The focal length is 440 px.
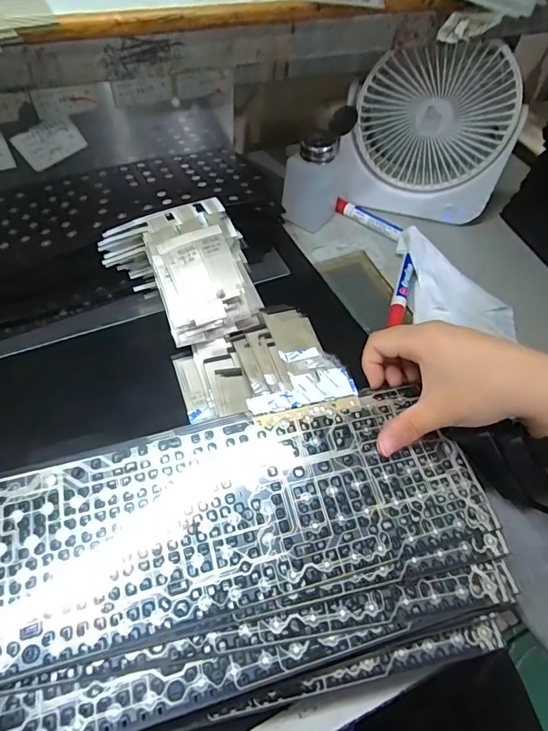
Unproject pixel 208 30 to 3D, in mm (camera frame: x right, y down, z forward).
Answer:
(-41, -212, 280)

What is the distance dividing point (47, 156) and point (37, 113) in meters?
0.041

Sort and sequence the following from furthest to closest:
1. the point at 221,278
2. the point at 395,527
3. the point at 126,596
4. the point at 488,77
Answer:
the point at 488,77, the point at 221,278, the point at 395,527, the point at 126,596

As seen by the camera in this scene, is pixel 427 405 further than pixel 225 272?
No

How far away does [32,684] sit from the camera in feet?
0.812

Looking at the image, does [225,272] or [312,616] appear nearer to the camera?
[312,616]

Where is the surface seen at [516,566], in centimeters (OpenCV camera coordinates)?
(17.7, 14.7, 32.4)

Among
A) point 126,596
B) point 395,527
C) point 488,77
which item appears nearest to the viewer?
point 126,596

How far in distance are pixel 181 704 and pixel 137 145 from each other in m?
0.513

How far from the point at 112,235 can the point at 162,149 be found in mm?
169

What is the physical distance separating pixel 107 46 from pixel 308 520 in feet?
1.062

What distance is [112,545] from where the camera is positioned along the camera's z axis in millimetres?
286

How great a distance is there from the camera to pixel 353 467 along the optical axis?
321mm

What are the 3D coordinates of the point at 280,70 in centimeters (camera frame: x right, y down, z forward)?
(0.9, -40.5, 60.7)

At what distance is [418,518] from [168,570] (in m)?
0.171

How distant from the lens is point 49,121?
0.433 meters

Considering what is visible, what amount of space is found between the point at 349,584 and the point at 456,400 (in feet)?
0.470

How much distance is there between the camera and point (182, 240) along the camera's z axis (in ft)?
1.281

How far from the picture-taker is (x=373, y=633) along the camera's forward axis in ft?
0.892

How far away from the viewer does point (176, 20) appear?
26.6 cm

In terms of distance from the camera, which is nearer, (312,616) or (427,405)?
(312,616)

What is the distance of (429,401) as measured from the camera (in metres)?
0.317

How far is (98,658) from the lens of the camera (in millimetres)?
254
